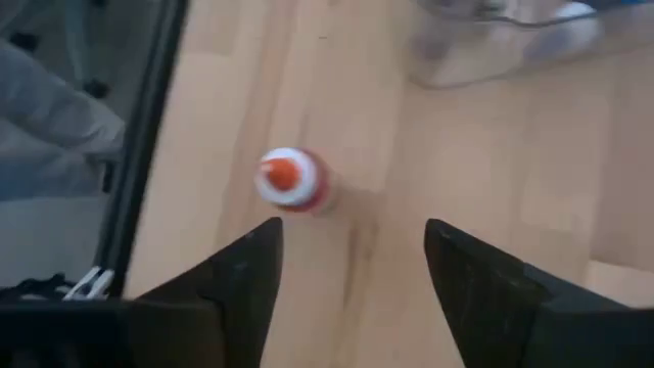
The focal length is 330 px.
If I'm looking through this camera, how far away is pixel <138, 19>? 0.924 meters
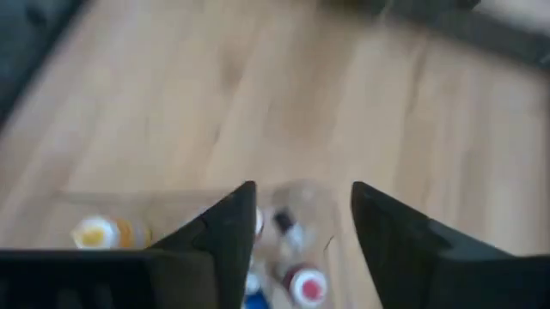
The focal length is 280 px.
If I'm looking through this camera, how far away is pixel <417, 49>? 0.425 meters
